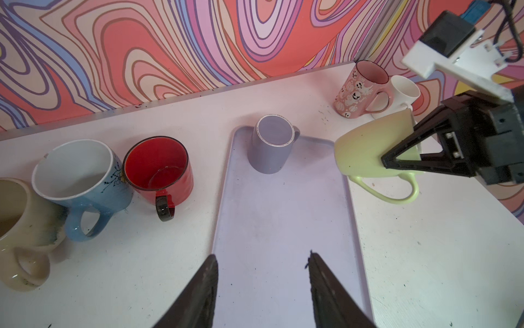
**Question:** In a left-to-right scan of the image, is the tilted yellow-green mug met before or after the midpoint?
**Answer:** after

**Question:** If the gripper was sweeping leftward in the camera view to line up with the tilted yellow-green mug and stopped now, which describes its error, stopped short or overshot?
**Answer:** overshot

